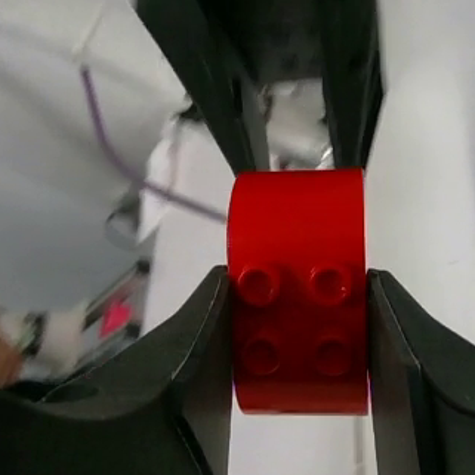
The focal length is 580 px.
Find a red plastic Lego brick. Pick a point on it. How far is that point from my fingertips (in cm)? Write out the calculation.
Where the fingertips would meet: pixel (303, 281), depth ≈ 14.9 cm
Red plastic Lego brick: pixel (295, 222), depth ≈ 13.1 cm
Forward = object depth - fingertip depth = 13.1 - 14.9 = -1.8 cm
Right of the fingertips ≈ -0.1 cm
Down from the fingertips ≈ -1.6 cm
Straight-line distance = sqrt(forward^2 + right^2 + down^2) = sqrt((-1.8)^2 + (-0.1)^2 + (-1.6)^2) = 2.4 cm
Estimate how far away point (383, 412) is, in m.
0.111
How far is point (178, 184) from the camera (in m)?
0.985
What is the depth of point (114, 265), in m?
1.692
